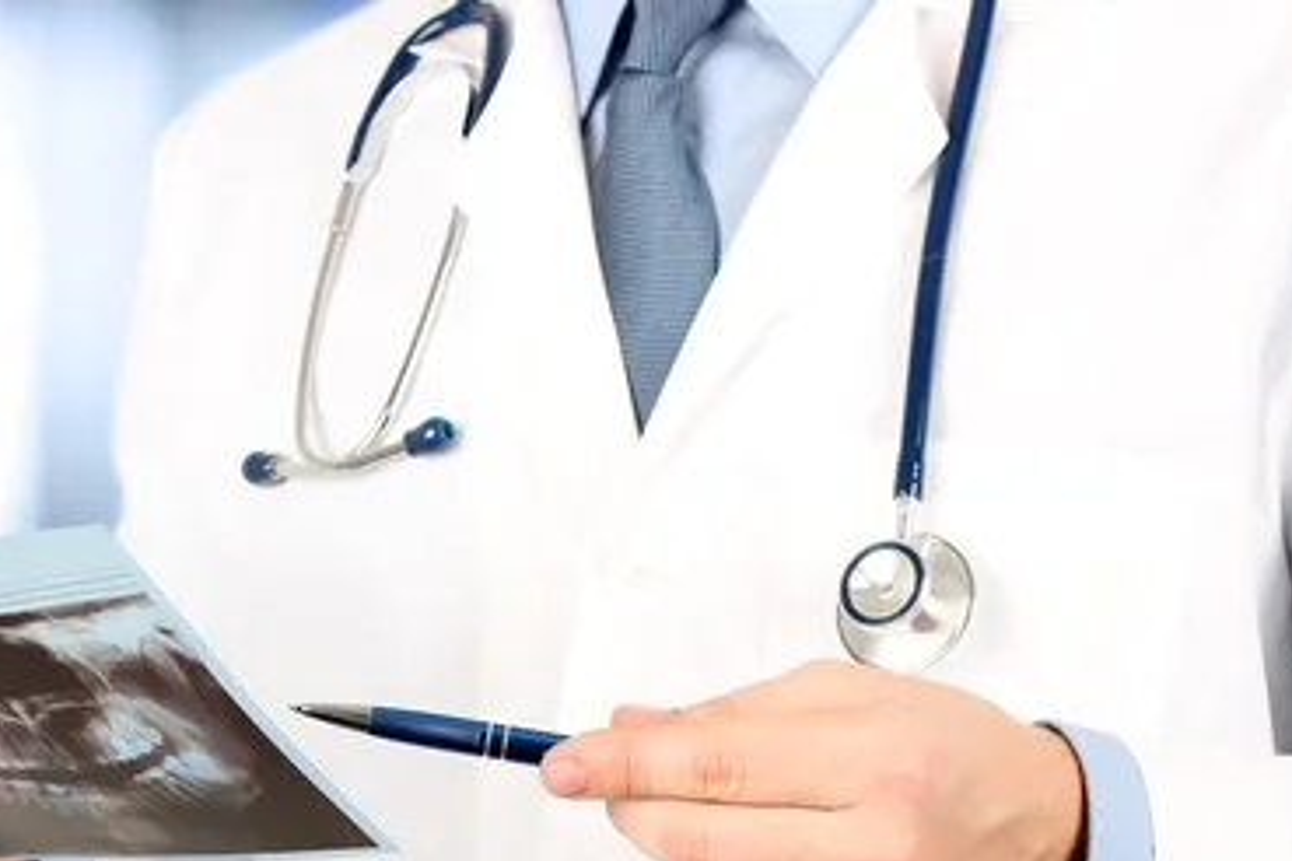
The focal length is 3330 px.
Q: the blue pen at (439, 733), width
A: I'd say 9 millimeters.
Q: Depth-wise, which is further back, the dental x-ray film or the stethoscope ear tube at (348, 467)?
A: I think the stethoscope ear tube.
